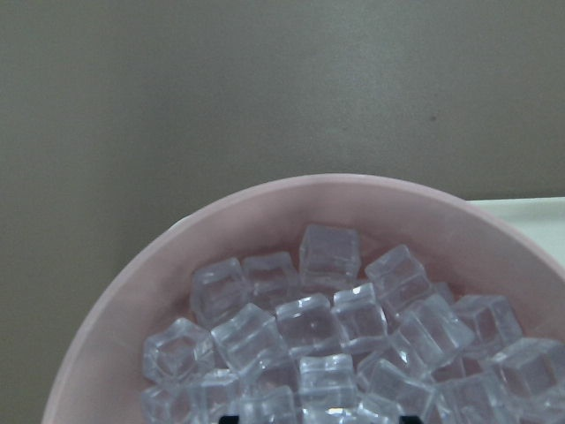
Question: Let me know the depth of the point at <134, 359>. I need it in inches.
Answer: Approximately 7 in.

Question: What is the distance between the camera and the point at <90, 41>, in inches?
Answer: It's about 11 in away.

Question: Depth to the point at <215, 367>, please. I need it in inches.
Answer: Maybe 7 in.

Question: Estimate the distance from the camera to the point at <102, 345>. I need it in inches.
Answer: 6 in from the camera.

